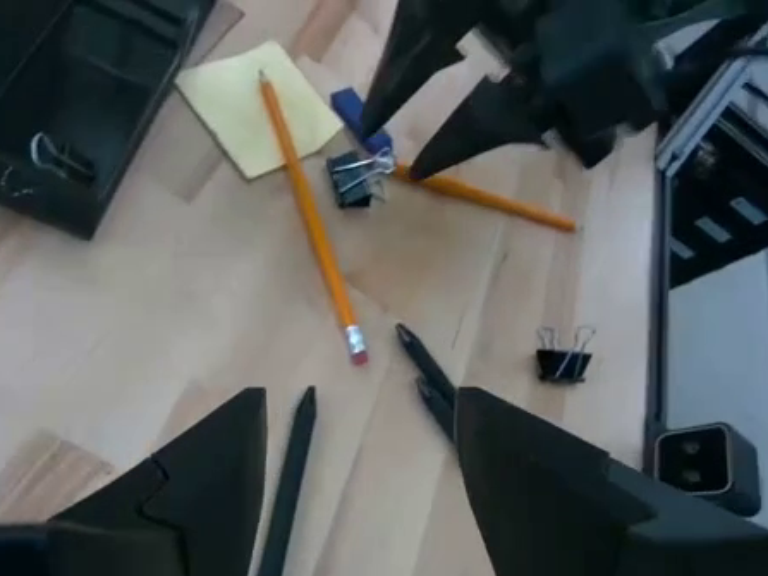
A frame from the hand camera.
With y measured upward from the image's bottom edge, is the y of the black binder clip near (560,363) greater than the y of the blue eraser?
no
If this photo were mirrored by mistake, on which side of the blue eraser would the black binder clip appear, left or right?
left
If the image were displayed upside down on a monitor, which of the blue eraser or the black binder clip would a viewer see further up the screen?
the black binder clip
If you sort the blue eraser and the black binder clip by x ascending, which is at index 0, the blue eraser or the black binder clip?
the blue eraser
